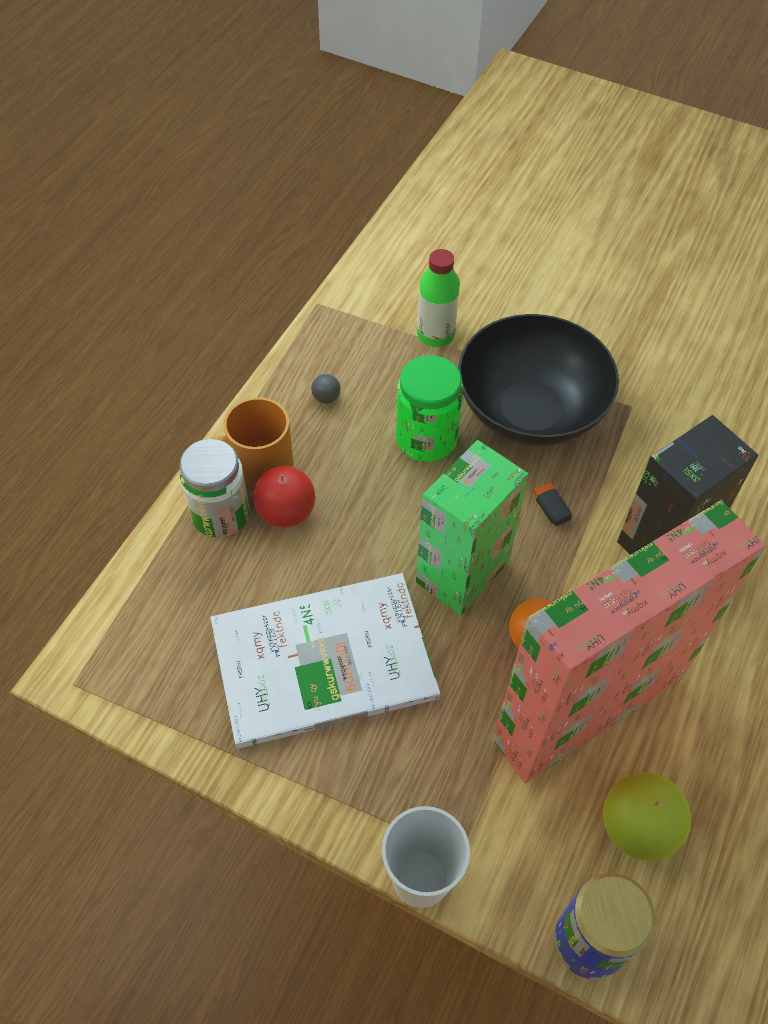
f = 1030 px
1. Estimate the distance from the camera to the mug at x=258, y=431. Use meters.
approximately 1.23 metres
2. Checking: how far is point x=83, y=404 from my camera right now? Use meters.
approximately 2.28 metres
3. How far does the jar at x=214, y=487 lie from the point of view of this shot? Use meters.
approximately 1.09 metres
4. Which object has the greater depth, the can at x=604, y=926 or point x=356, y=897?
point x=356, y=897
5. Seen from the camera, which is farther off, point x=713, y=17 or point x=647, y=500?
point x=713, y=17
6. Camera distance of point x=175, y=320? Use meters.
approximately 2.42 metres
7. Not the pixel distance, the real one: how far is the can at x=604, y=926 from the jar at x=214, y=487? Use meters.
approximately 0.57 metres
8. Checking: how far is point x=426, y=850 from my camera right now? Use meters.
approximately 0.98 metres
